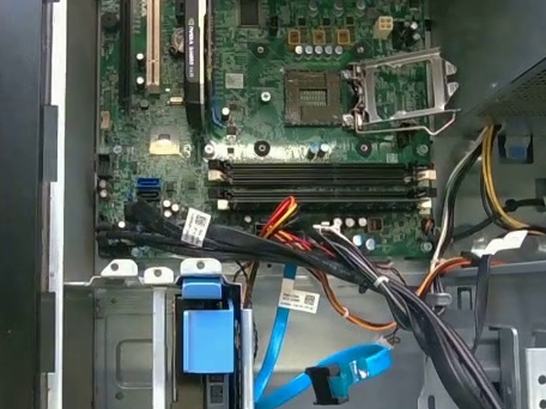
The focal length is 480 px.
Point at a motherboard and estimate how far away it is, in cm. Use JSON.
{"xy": [258, 86], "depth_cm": 35.3}
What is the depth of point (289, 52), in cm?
35.5
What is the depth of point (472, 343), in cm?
28.2
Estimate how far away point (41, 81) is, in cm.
19.1
